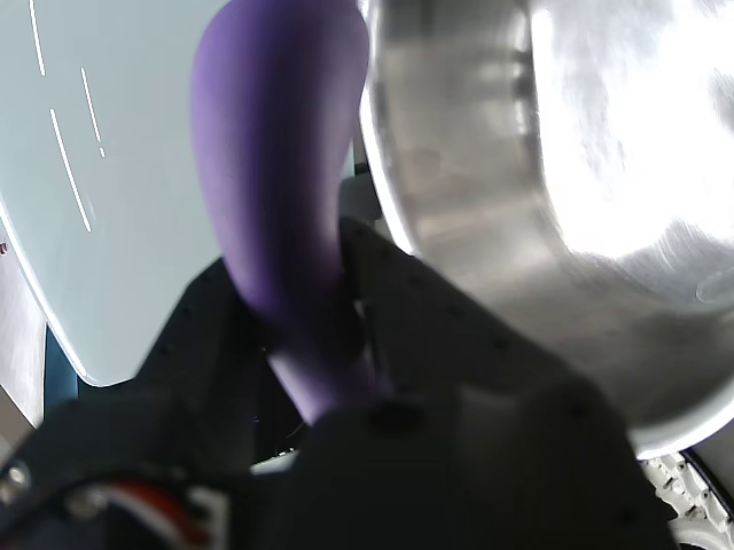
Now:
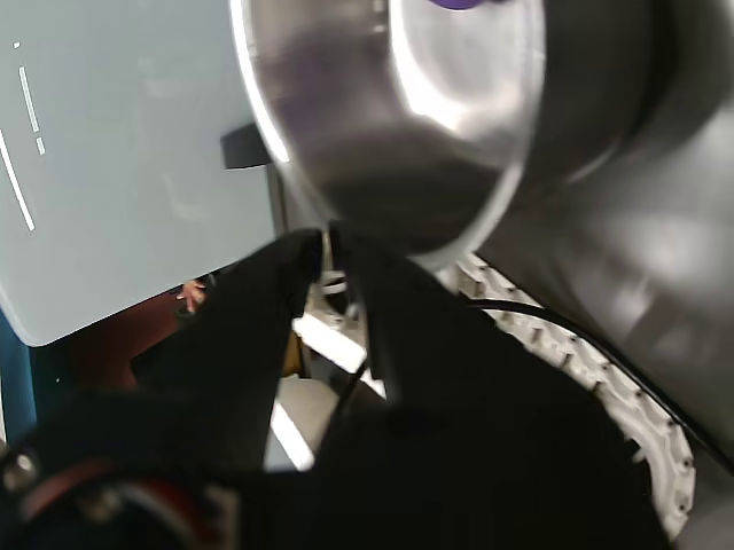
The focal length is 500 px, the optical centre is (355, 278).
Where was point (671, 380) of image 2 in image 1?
out of view
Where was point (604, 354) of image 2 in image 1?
[707, 482]
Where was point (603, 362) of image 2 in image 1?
[705, 489]
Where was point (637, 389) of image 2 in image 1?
[728, 515]
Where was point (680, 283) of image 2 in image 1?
out of view
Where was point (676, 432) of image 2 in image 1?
out of view
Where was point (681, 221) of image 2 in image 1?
out of view
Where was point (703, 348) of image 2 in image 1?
out of view
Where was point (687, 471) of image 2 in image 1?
out of view
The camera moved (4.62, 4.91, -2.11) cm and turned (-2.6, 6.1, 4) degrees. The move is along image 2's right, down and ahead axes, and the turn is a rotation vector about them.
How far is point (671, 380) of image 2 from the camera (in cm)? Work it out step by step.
Same point in image 1: out of view, so can't triangulate
Estimated depth ≈ 20.0 cm
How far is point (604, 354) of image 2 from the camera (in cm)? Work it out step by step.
Same point in image 1: (707, 482)
Lens distortion: too large to triangulate
Estimated depth ≈ 23.3 cm
